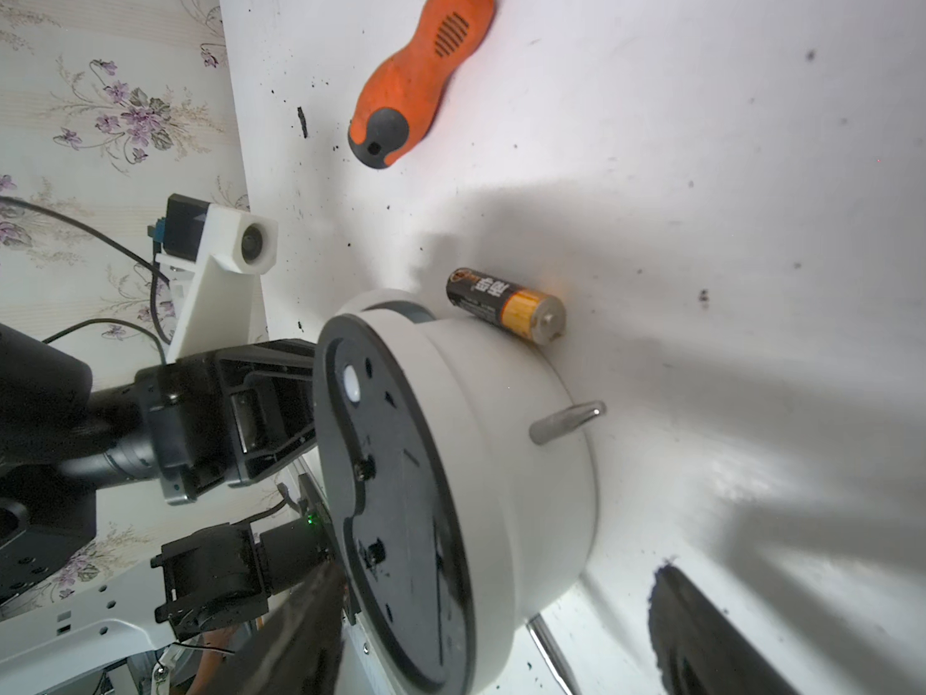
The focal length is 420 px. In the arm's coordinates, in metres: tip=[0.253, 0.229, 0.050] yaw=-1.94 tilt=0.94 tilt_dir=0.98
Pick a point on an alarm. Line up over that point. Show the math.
Alarm: pixel (455, 497)
Going straight down, the gripper lands at: (620, 508)
Offset right in the image ≈ -0.013 m
Offset up in the image ≈ 0.016 m
Image right, in the arm's axes = (cos(yaw), sin(yaw)) = (cos(-1.94), sin(-1.94)) = (-0.361, -0.933)
Image up, in the arm's axes = (-sin(yaw), cos(yaw)) = (0.933, -0.361)
Move = offset right * image right + offset up * image up = -0.013 * (-0.361, -0.933) + 0.016 * (0.933, -0.361) = (0.020, 0.006) m
Target = tip + move = (0.253, 0.229) + (0.020, 0.006) = (0.273, 0.235) m
Length of the move = sqrt(0.020^2 + 0.006^2) = 0.021 m
Already lined up (within 0.02 m)? 0.021 >= 0.02, so no
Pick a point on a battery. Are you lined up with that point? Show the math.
Battery: pixel (504, 306)
Going straight down, the gripper lands at: (620, 508)
Offset right in the image ≈ -0.039 m
Offset up in the image ≈ 0.051 m
Image right, in the arm's axes = (cos(yaw), sin(yaw)) = (cos(-1.94), sin(-1.94)) = (-0.361, -0.933)
Image up, in the arm's axes = (-sin(yaw), cos(yaw)) = (0.933, -0.361)
Move = offset right * image right + offset up * image up = -0.039 * (-0.361, -0.933) + 0.051 * (0.933, -0.361) = (0.062, 0.018) m
Target = tip + move = (0.253, 0.229) + (0.062, 0.018) = (0.315, 0.247) m
Length of the move = sqrt(0.062^2 + 0.018^2) = 0.065 m
Lined up (within 0.02 m)? 0.065 >= 0.02, so no
